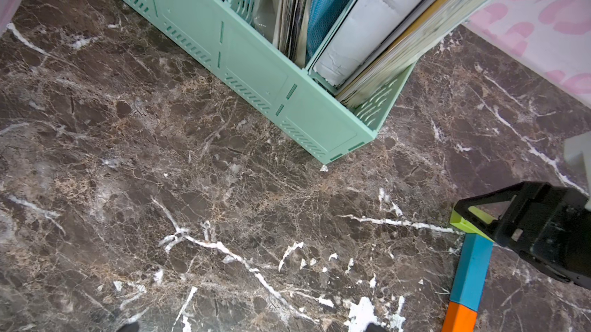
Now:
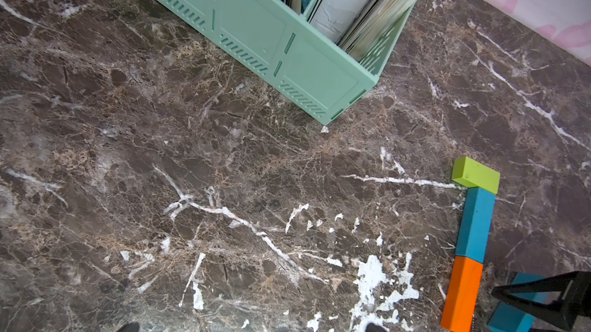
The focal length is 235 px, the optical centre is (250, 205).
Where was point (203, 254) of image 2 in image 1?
[195, 288]
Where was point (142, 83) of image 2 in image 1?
[146, 116]
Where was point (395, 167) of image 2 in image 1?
[393, 208]
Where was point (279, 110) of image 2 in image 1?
[279, 148]
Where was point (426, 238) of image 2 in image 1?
[421, 282]
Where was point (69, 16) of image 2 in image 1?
[80, 47]
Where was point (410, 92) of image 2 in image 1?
[413, 134]
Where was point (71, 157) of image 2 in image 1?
[72, 186]
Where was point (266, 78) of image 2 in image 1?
[268, 116]
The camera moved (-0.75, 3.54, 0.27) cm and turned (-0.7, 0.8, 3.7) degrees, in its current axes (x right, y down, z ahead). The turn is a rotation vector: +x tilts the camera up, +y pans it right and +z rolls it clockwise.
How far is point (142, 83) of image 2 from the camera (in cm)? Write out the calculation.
Match in image 1: (146, 116)
Lens distortion: small, but non-square pixels can throw off triangulation
Estimated depth ≈ 25.3 cm
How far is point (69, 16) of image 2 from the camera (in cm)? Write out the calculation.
Match in image 1: (80, 47)
Lens distortion: small, but non-square pixels can throw off triangulation
Estimated depth ≈ 24.4 cm
